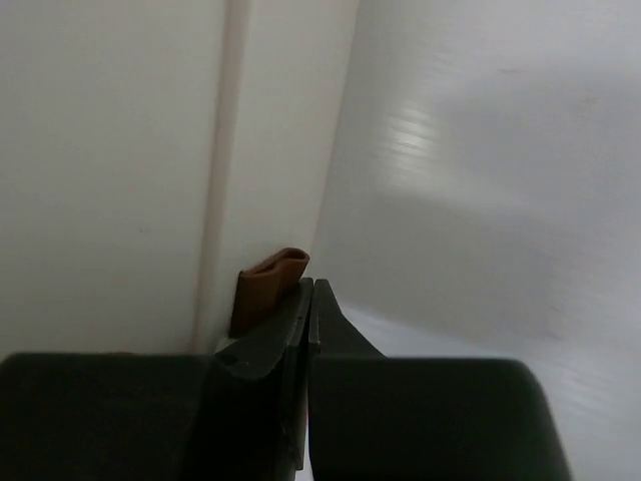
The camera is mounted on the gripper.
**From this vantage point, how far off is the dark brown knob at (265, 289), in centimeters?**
11.4 cm

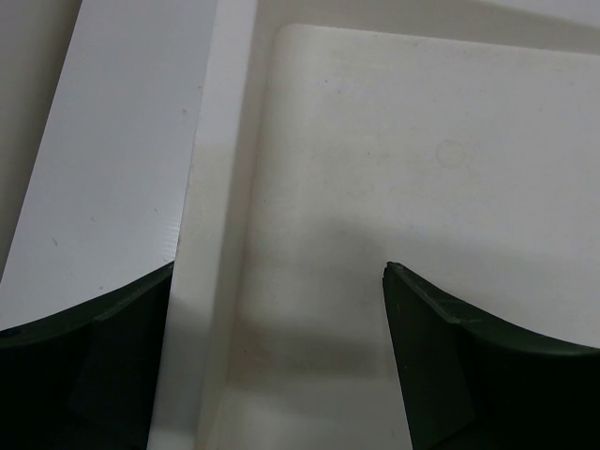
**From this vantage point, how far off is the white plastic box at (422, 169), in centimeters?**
15.0 cm

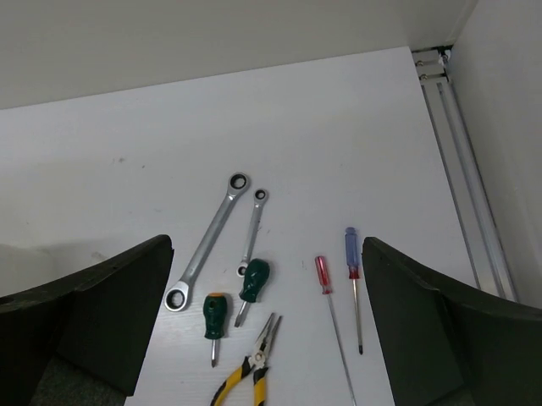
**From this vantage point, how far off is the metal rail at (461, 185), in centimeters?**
50.4 cm

